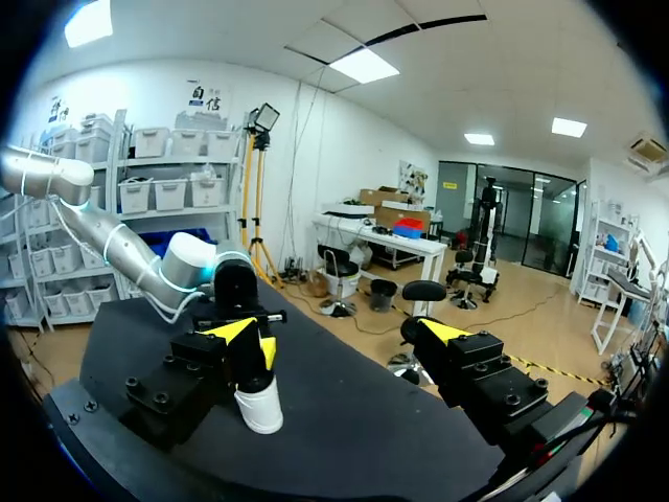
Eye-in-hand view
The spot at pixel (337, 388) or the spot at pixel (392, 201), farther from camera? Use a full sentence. Of the spot at pixel (337, 388) and the spot at pixel (392, 201), the camera is farther from the spot at pixel (392, 201).
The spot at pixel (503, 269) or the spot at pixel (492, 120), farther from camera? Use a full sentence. Of the spot at pixel (503, 269) and the spot at pixel (492, 120), the camera is farther from the spot at pixel (503, 269).
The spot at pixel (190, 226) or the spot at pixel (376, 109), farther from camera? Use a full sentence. Of the spot at pixel (190, 226) and the spot at pixel (376, 109), the camera is farther from the spot at pixel (376, 109).
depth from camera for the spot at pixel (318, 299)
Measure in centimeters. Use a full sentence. The image puts the spot at pixel (318, 299) at a depth of 216 centimeters.
